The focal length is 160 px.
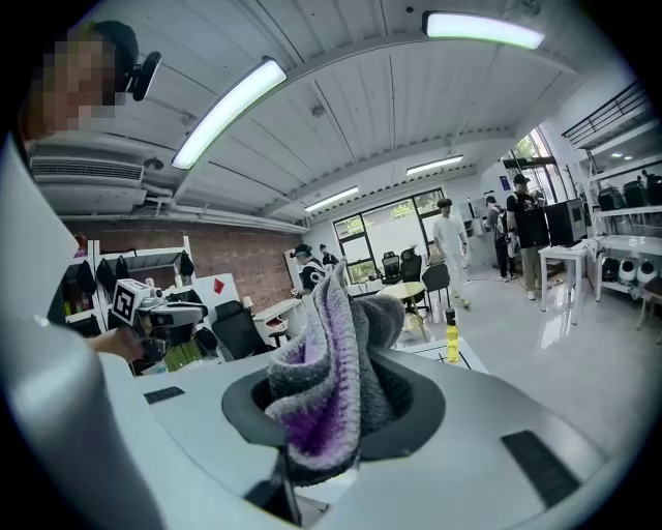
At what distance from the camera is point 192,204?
2123 millimetres

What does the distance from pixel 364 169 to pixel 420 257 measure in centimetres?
188.5

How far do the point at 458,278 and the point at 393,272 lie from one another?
6.866ft

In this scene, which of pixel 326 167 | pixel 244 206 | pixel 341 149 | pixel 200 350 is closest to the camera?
pixel 200 350

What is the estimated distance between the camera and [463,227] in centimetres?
348.8

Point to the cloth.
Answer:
(333,374)

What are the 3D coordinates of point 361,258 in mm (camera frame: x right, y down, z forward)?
(926, -343, 5125)

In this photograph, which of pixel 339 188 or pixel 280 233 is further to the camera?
pixel 280 233

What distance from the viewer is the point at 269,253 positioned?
3791 millimetres

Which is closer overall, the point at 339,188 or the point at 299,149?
the point at 299,149

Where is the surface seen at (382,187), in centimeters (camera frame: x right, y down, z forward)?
(143.1, -238.0, 420.1)

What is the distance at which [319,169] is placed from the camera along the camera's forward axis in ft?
8.498

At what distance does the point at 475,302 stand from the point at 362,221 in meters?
3.836

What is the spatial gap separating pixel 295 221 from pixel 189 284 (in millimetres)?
4088

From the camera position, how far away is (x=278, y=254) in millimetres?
4110

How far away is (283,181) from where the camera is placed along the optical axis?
2.660 metres

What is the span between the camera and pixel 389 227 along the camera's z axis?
4740 millimetres

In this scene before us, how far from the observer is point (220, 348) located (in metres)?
1.464
